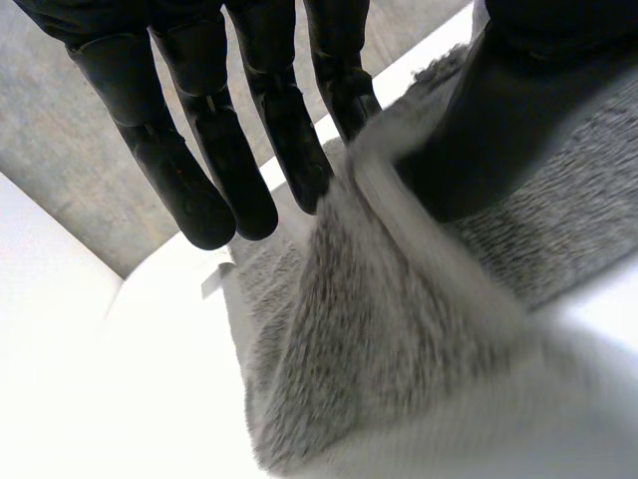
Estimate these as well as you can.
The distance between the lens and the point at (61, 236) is 22.3 inches.
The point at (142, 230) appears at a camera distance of 24.7 inches.
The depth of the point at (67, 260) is 21.3 inches.
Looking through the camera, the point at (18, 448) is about 12.8 inches away.
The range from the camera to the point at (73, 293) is 20.0 inches.
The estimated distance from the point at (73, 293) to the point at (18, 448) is 8.8 inches.
